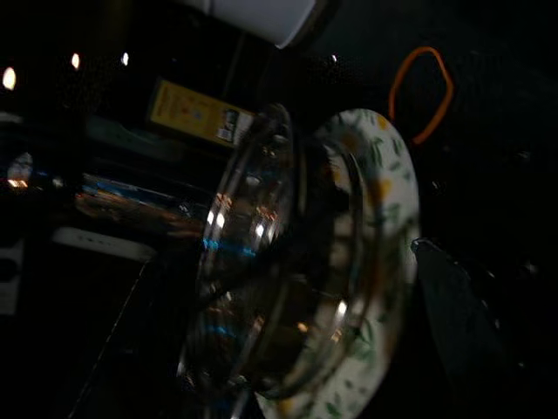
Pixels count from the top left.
### Depth check: is the spot at pixel (268, 171) in front of the spot at pixel (351, 259) from the camera's point of view? True or false?
False

### So how much further back is the spot at pixel (260, 154) than the spot at pixel (441, 276), then? Use mm. Tell me briefly.
My estimate is 162 millimeters.

### So is the spot at pixel (383, 66) further from the camera than 280 millimeters, would you say? True or false?
False

### From the spot at pixel (351, 259), how far is the spot at pixel (260, 154)? Use mm. Tell me briefly.
122 millimeters or so.

### Can you tell me which is farther away, the spot at pixel (373, 287) or the spot at pixel (326, 50)? Tell me briefly.
Farther: the spot at pixel (326, 50)

### I'm wondering how far the spot at pixel (326, 50) is from the spot at pixel (441, 276). Use mm. Tell me briefly.
I get 272 millimeters.

